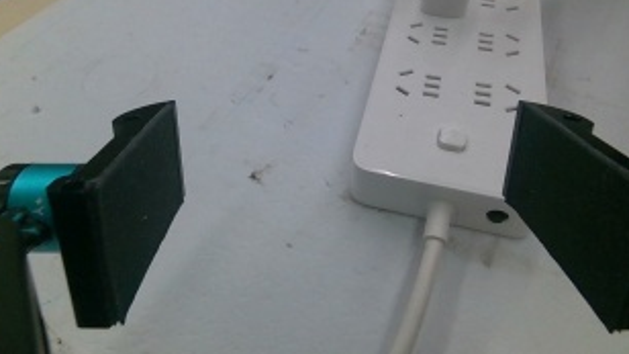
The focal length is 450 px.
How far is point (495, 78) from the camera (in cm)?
23.1
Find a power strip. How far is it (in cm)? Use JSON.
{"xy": [462, 64], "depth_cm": 24.0}
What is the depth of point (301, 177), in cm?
23.3
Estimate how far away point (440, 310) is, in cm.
18.5
